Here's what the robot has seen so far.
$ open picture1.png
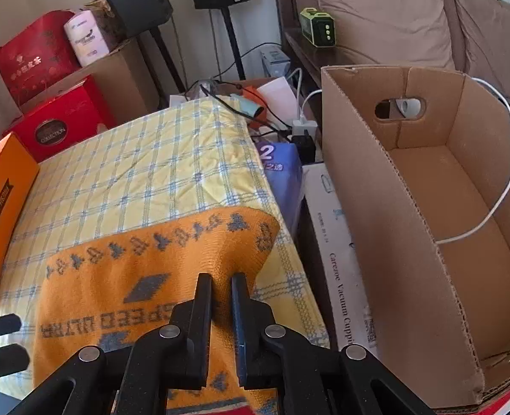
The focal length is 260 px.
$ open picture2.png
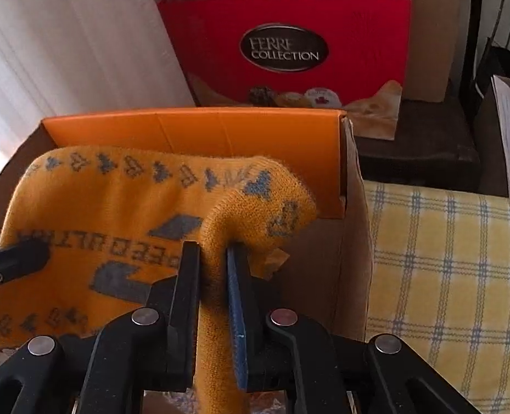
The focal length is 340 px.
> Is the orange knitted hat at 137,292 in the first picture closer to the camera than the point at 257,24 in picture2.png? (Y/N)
Y
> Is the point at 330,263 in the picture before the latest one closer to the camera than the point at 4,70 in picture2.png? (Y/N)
N
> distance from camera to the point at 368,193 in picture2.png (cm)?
24.7cm
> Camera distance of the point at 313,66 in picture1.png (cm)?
48.1cm
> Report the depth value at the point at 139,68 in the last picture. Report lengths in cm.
33.4cm
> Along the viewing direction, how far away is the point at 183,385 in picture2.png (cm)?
6.5cm
